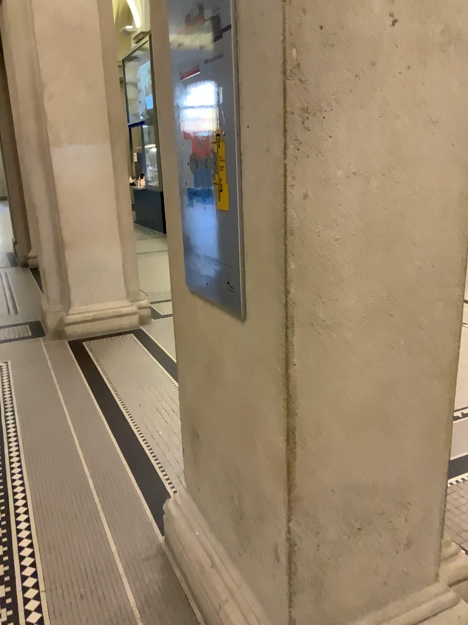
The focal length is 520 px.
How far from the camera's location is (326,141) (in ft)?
3.65

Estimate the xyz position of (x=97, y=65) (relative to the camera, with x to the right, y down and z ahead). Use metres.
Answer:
(-1.21, -2.15, 4.66)

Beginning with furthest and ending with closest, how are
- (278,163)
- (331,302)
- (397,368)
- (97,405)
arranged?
(97,405) > (397,368) > (331,302) > (278,163)

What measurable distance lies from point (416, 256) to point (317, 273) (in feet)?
0.96

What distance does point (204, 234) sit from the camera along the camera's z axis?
1.51 m

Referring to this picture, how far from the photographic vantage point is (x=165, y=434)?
3.11 m

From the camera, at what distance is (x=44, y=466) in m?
2.84

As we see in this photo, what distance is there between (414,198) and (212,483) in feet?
3.85

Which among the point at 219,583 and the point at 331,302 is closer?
the point at 331,302

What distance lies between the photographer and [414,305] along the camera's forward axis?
1332 millimetres

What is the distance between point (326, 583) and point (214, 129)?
1.26m

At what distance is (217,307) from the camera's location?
1513 mm

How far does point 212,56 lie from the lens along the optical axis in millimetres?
1297

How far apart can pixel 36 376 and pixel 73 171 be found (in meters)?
1.88

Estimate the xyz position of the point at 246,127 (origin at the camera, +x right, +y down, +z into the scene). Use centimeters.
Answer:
(3, -41, 120)

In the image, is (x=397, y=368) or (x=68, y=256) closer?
(x=397, y=368)

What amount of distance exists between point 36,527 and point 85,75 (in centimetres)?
376

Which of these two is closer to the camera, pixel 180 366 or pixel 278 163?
pixel 278 163

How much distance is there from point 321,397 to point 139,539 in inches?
55.4

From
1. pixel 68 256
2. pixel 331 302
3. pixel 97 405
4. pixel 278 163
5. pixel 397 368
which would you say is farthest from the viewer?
pixel 68 256

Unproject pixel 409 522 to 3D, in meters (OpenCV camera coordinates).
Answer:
(0.52, 0.63, 1.52)

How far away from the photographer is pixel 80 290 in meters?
4.99

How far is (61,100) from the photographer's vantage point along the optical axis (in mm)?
4488
